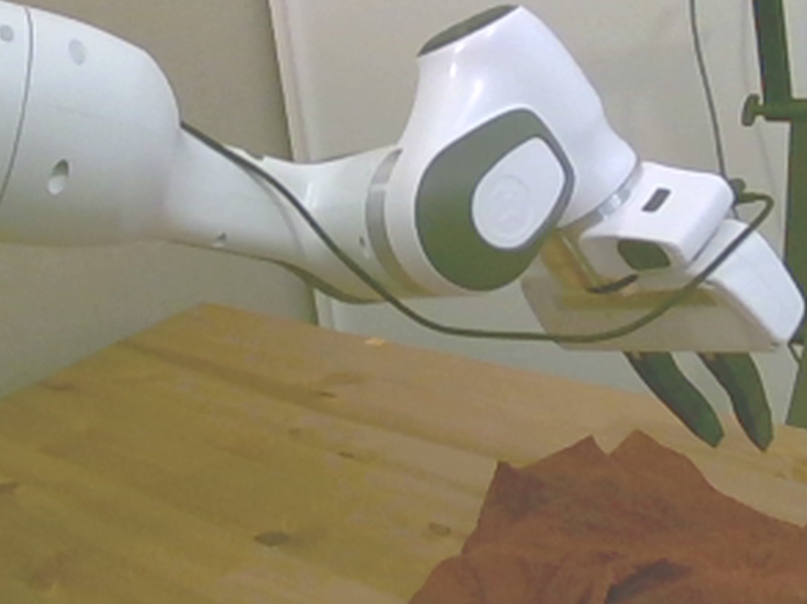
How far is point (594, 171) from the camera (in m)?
0.632
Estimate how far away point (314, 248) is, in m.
0.652
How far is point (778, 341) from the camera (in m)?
0.617
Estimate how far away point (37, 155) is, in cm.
44.3
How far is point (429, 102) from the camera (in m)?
0.604
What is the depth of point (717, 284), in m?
0.607
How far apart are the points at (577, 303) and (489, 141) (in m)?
0.199
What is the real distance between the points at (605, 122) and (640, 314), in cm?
13.2
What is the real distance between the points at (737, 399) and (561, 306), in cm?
12.7
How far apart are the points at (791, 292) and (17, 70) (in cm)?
44.3
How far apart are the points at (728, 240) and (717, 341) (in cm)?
7.3
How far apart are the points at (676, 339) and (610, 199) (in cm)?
11.1
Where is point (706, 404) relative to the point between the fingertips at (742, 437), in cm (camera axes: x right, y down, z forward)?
-2.1, -2.0, 1.2
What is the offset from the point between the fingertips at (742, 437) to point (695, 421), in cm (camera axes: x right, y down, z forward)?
-3.1, -1.0, 0.4
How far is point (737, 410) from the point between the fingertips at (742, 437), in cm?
4.6
